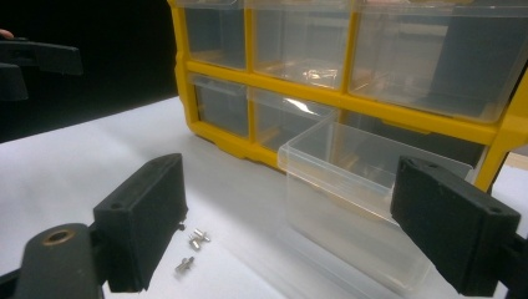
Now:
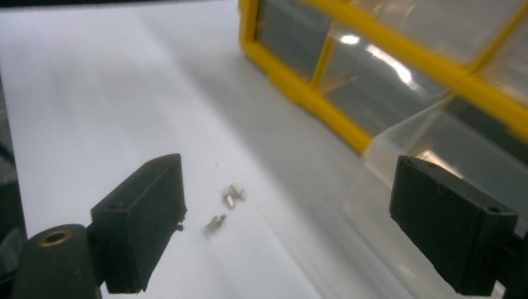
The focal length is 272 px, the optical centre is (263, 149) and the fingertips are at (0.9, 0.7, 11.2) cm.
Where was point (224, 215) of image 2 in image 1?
[192, 257]
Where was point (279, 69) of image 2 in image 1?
[223, 135]
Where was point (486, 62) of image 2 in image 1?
[347, 84]
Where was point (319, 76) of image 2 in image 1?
[253, 131]
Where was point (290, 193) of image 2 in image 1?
[249, 226]
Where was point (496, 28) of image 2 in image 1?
[343, 62]
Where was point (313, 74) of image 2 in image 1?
[248, 130]
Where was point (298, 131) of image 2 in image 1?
[249, 178]
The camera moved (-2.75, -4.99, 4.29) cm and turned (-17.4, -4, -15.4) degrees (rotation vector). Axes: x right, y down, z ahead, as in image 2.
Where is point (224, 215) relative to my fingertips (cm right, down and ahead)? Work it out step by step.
Same point in image 1: (192, 257)
Lens distortion: small
Without the rotation = (192, 257) rotated by (17.4, 4, 15.4) degrees = (202, 151)
Shift in y = 151 - 215 = -64 px
Pixels from centre = 151 - 149 = 2 px
Depth = (focal length * move down - pixels from centre * move ahead) / shift = (272 * (-4.99) - 2 * 4.29) / (-64) = (-1357.28 - 8.58) / (-64) = -1365.86 / (-64) = 21.3 cm
Right of the camera = (x - centre x) * depth / focal length = (224 - 263) * 21.3 / 272 = -3.1 cm
Down from the camera = (y - centre y) * depth / focal length = (215 - 149) * 21.3 / 272 = 5.2 cm
From the fingertips = (right, down, depth) - fingertips = (-3.1, 5.2, 21.3) - (0.9, 0.7, 11.2) = (-4.0, 4.5, 10.1) cm
Is that point where the fingertips would close? no
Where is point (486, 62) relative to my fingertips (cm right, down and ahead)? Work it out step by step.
Same point in image 1: (347, 84)
Lens distortion: small
Without the rotation = (347, 84) rotated by (17.4, 4, 15.4) degrees = (408, 17)
Shift in x = 408 - 486 = -78 px
Pixels from centre = 408 - 263 = 145 px
Depth = (focal length * move right - pixels from centre * move ahead) / shift = (272 * (-2.75) - 145 * 4.29) / (-78) = (-748 - 622.05) / (-78) = -1370.05 / (-78) = 17.6 cm
Right of the camera ≈ 14.6 cm
Down from the camera ≈ -5.7 cm
From the fingertips = (right, down, depth) - fingertips = (14.6, -5.7, 17.6) - (0.9, 0.7, 11.2) = (13.7, -6.4, 6.4) cm
Is that point where the fingertips would close? no
